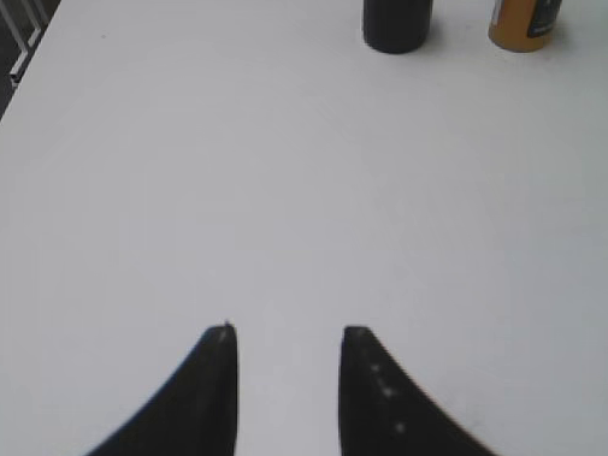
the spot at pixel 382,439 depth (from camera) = 3.3 in
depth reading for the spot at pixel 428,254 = 15.3 in
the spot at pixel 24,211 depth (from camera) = 16.6 in
